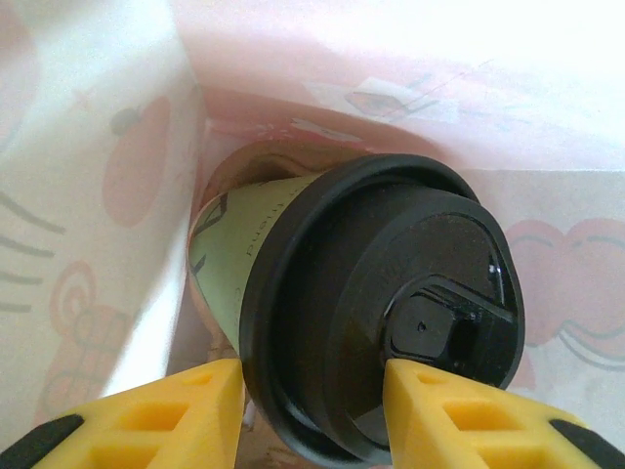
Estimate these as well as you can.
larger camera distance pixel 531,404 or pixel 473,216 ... pixel 473,216
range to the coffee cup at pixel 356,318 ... 8.8 centimeters
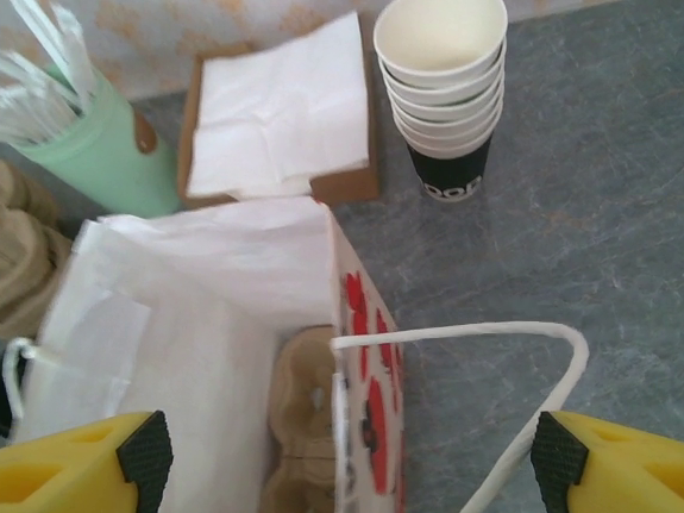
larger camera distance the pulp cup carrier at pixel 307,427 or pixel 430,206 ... pixel 430,206
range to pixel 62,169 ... 44.8 centimeters
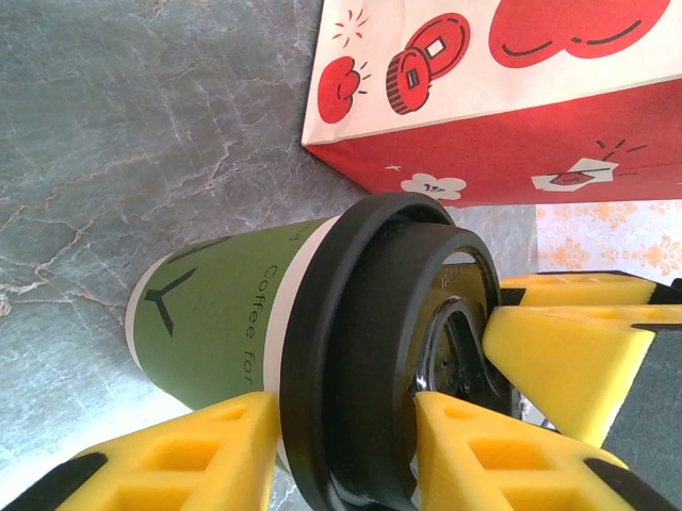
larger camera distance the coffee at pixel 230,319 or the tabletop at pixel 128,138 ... the tabletop
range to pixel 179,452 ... 7.2 centimeters
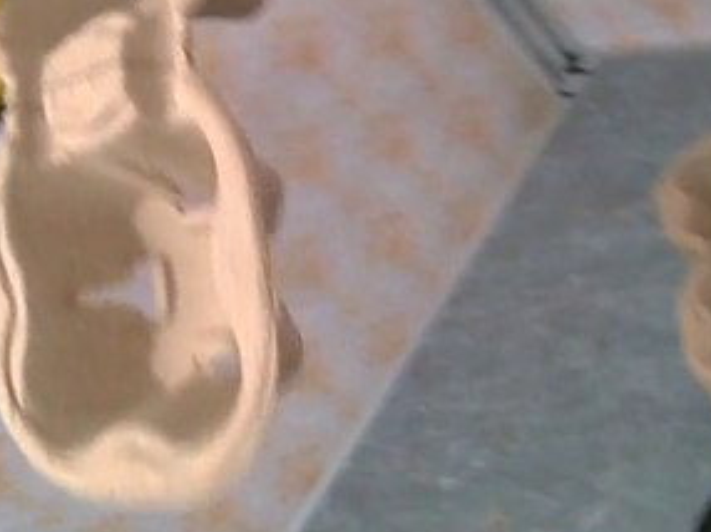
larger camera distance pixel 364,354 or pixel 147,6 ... pixel 364,354
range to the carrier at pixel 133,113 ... 24.0 centimeters
